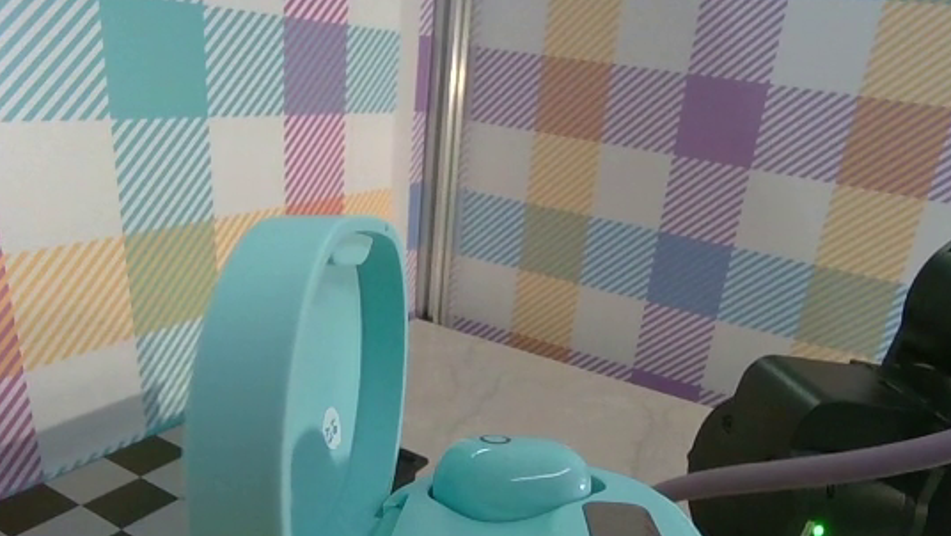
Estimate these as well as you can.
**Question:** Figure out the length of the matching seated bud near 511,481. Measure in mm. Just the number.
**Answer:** 20

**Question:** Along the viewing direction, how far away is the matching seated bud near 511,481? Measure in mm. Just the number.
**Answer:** 85

